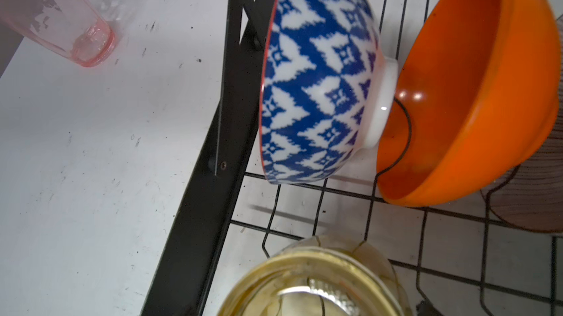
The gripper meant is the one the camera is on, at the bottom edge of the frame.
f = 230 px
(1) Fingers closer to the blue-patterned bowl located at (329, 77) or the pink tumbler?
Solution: the blue-patterned bowl
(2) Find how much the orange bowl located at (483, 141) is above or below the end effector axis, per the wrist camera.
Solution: up by 6.5 cm
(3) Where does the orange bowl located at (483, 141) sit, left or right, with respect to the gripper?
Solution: right
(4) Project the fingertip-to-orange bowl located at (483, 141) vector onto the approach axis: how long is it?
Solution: 1.7 cm
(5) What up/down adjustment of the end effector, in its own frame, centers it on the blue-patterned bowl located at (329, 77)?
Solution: up by 8.3 cm
